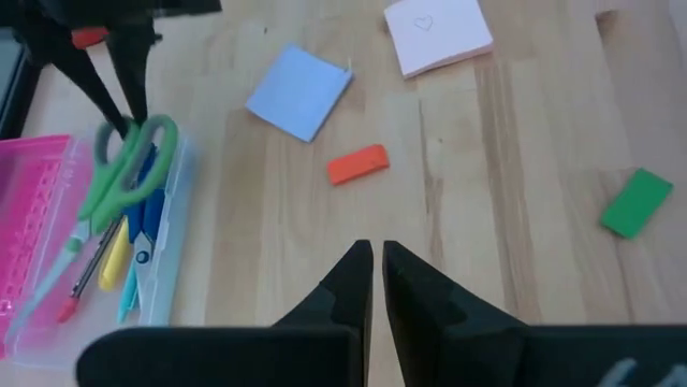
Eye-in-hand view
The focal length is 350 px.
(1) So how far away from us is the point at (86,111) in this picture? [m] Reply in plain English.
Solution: Along the camera's viewing axis, the point at (86,111) is 0.411 meters out.
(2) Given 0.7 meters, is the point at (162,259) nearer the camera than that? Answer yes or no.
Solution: Yes
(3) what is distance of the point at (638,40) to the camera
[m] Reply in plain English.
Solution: From the viewpoint of this photo, the point at (638,40) is 0.257 meters away.
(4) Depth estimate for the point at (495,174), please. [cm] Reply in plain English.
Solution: From the viewpoint of this photo, the point at (495,174) is 25.7 centimeters away.
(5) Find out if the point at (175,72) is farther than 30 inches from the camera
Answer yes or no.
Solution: No
